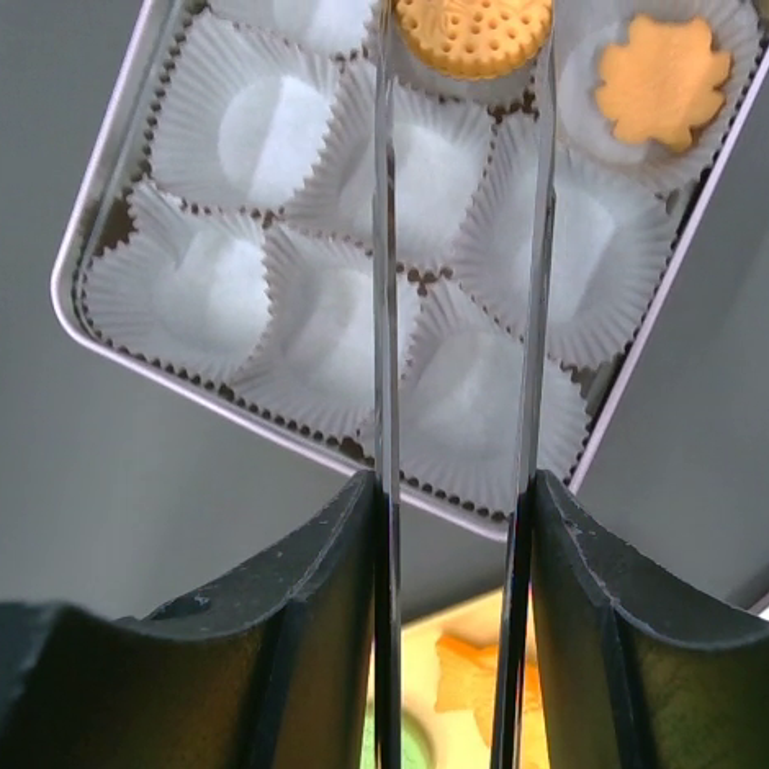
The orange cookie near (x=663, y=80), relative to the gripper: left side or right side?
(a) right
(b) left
a
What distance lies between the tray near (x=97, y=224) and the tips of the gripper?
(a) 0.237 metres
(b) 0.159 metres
b
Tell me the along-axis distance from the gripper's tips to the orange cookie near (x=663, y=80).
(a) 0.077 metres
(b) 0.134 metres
b
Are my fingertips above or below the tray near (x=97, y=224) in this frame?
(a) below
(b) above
a
